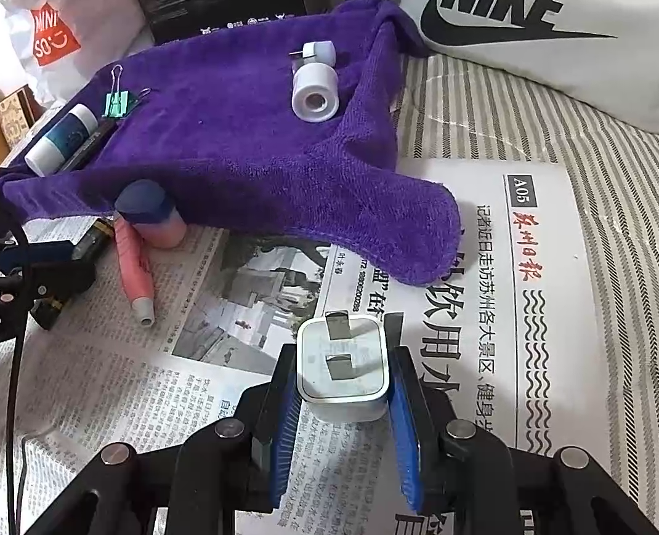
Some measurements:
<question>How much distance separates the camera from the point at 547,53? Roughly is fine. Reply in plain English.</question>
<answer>From the lens, the point at 547,53 is about 8 inches away.</answer>
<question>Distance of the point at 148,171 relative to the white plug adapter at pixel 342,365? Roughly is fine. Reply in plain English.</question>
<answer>The straight-line distance between the white plug adapter at pixel 342,365 and the point at 148,171 is 6 inches.</answer>
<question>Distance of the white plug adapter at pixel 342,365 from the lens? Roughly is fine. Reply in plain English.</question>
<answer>The range from the camera to the white plug adapter at pixel 342,365 is 4 inches.</answer>
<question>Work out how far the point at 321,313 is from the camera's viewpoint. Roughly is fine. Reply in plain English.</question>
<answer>Measured from the camera, the point at 321,313 is 6 inches away.</answer>
